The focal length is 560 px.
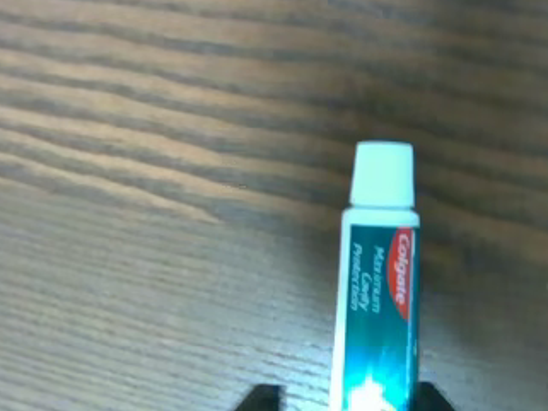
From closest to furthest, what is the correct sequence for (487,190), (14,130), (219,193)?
1. (487,190)
2. (219,193)
3. (14,130)

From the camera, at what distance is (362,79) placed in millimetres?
171

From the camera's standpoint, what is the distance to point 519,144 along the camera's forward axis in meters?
0.16

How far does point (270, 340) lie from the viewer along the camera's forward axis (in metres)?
0.17

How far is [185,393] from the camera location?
0.590 ft

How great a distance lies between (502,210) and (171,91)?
0.366ft

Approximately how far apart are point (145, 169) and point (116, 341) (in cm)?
5.7

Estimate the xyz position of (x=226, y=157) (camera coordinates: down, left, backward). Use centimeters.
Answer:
(-1.5, 1.5, -18.0)

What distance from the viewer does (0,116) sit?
20.2 cm

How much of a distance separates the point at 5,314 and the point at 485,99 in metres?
0.17

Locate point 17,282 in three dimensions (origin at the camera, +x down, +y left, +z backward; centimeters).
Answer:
(2.6, 8.6, -19.7)

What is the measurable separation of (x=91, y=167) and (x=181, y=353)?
0.225 ft

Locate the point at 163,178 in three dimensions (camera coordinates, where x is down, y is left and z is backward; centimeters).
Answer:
(-0.9, 3.5, -18.5)

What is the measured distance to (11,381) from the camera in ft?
0.64

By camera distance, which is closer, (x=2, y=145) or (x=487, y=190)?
(x=487, y=190)

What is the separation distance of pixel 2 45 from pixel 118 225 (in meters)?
0.08

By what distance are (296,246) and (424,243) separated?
0.04m

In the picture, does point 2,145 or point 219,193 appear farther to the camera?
point 2,145

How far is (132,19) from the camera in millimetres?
192

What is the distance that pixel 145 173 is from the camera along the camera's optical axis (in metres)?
0.19

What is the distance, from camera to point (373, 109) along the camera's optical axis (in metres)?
0.17

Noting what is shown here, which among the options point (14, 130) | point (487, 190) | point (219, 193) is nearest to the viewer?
point (487, 190)
